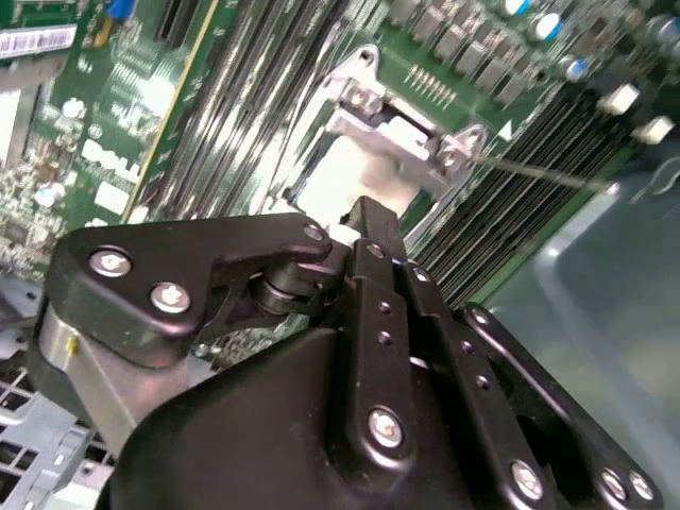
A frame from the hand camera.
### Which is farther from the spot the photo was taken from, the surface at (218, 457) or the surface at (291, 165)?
the surface at (291, 165)

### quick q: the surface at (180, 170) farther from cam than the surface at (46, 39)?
yes

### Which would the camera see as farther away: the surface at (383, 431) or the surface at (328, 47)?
the surface at (328, 47)

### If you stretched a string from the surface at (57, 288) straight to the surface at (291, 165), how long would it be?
12.7 centimeters

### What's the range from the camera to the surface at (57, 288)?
7.0 centimeters

